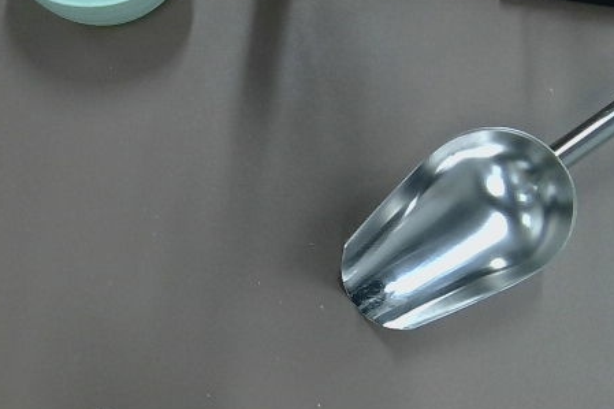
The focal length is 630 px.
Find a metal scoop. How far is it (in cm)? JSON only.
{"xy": [477, 219], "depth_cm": 39.9}
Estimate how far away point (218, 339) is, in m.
0.409
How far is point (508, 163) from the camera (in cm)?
39.6
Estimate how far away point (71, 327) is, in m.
0.412
